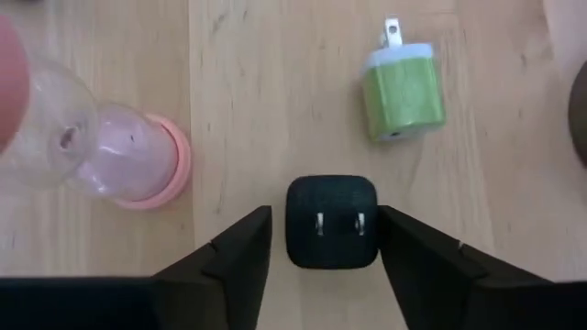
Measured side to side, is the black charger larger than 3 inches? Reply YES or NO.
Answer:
NO
